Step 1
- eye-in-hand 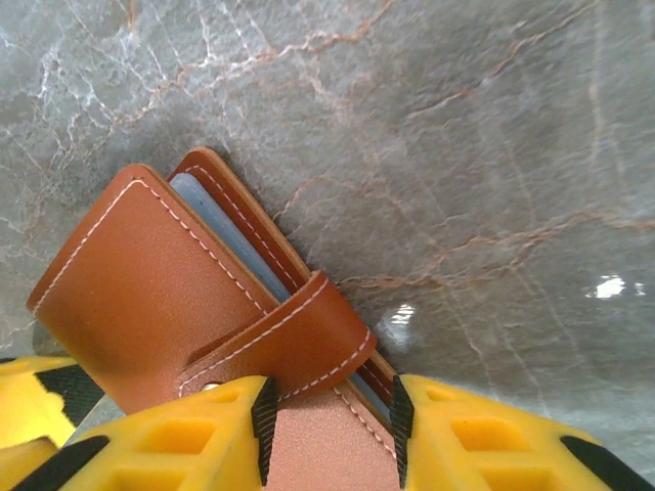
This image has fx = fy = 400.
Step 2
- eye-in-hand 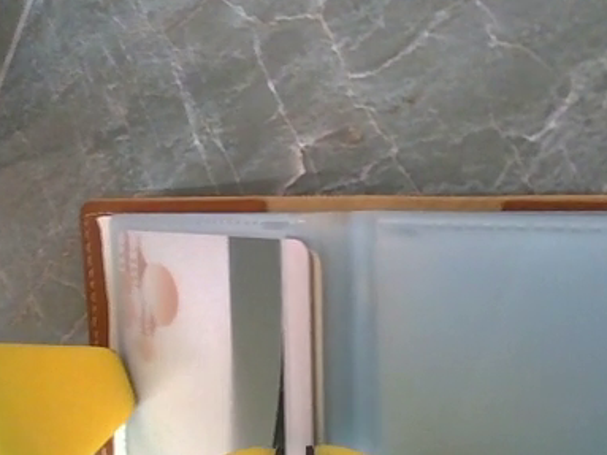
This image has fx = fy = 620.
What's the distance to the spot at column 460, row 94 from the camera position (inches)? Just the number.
3.5
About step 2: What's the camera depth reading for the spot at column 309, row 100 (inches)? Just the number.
4.2
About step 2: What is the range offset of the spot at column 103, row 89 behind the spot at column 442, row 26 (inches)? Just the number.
1.9
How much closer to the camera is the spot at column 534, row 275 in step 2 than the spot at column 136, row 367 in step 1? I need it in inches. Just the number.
0.8
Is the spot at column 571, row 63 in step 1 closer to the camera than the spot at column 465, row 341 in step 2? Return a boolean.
true
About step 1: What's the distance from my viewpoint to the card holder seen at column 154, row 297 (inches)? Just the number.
3.7
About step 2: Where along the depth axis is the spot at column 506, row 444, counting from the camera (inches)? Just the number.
3.5
